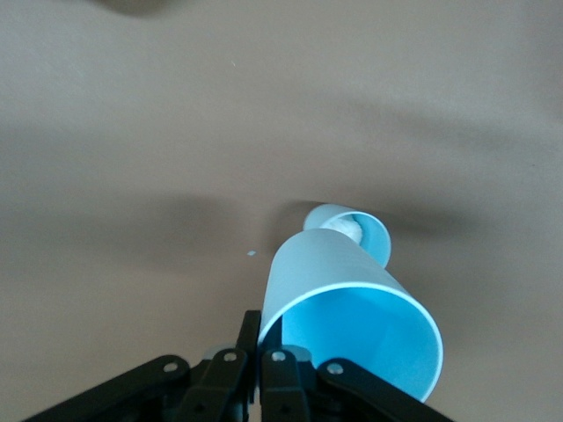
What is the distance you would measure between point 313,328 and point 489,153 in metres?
0.33

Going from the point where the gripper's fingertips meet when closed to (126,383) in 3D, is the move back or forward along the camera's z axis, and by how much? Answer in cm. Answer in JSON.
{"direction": "back", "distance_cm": 6.3}

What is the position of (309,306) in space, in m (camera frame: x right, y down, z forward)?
(0.016, 0.060, 0.223)

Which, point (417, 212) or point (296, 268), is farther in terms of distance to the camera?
point (417, 212)

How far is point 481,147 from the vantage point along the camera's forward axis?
1.291 ft

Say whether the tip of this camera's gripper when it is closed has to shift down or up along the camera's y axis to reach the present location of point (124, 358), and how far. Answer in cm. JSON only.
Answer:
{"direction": "down", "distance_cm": 10.6}

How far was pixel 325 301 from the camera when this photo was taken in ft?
0.74

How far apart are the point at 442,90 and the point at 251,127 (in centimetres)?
21.3

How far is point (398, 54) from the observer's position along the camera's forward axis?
35.5 centimetres

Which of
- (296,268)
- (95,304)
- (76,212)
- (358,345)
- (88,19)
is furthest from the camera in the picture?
(95,304)

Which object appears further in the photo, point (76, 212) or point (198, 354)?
point (198, 354)

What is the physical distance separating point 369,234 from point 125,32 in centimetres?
30.8

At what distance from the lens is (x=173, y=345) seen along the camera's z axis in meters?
0.40

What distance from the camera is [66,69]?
0.32m

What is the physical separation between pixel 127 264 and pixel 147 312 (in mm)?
62

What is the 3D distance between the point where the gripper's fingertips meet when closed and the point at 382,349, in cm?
6.1

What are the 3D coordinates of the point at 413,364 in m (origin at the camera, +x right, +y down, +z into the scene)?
(0.058, 0.067, 0.151)

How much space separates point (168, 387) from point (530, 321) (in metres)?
0.53

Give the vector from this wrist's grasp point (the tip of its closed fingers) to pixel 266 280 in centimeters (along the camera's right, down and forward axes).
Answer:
(-1.1, 1.4, 23.3)

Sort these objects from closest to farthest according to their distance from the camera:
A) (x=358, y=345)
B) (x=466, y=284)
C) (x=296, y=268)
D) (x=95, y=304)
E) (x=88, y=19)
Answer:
(x=296, y=268)
(x=358, y=345)
(x=88, y=19)
(x=95, y=304)
(x=466, y=284)

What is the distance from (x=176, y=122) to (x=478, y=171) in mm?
345

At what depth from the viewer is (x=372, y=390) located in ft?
0.32

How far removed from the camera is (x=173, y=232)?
0.37 m

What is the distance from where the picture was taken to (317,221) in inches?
13.17

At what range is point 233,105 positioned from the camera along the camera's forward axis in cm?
34.5

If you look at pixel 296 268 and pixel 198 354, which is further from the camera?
pixel 198 354

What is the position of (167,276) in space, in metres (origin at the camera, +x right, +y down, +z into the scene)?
(-0.130, 0.069, 0.379)
